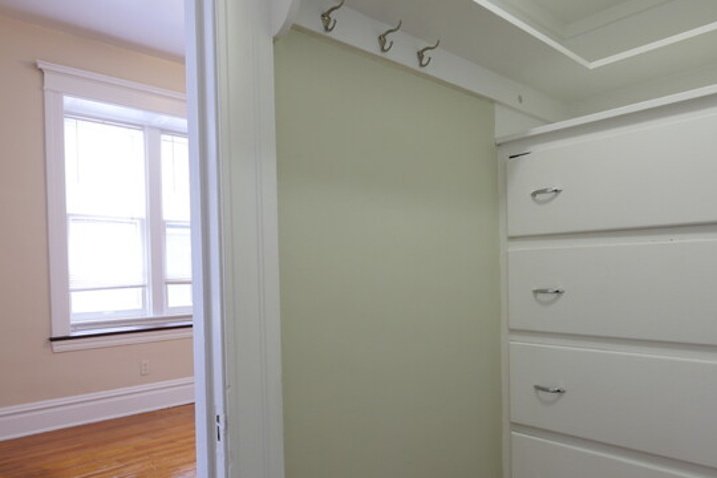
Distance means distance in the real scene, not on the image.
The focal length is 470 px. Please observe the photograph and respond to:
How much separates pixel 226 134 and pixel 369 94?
1.40 feet

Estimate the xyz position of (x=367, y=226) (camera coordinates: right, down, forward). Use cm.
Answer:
(2, -2, 115)

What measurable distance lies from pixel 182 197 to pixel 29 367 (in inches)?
68.8

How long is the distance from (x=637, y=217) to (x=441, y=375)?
0.65m

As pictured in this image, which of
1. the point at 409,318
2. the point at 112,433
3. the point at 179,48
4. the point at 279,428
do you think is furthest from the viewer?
the point at 179,48

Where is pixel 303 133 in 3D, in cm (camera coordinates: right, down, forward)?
(-12, -22, 106)

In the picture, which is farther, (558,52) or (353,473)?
(558,52)

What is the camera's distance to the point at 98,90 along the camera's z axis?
146 inches

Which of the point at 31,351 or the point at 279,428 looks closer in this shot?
the point at 279,428

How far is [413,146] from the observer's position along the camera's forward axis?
50.2 inches

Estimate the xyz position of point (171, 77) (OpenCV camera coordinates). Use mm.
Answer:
(-1521, -1299, 4094)

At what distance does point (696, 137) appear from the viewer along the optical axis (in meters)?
1.11

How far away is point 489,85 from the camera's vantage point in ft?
4.86

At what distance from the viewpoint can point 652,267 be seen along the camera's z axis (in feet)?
3.80

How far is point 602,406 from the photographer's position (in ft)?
3.96

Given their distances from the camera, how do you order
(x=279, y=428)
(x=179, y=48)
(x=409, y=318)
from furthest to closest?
(x=179, y=48)
(x=409, y=318)
(x=279, y=428)

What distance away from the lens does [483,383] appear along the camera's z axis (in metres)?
1.39

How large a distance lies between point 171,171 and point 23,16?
1.37 meters

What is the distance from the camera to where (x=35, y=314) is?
3302 mm

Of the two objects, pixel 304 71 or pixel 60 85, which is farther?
pixel 60 85

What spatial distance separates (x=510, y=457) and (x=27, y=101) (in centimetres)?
373

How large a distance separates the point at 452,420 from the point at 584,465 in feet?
1.25

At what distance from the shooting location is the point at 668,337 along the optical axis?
3.66ft
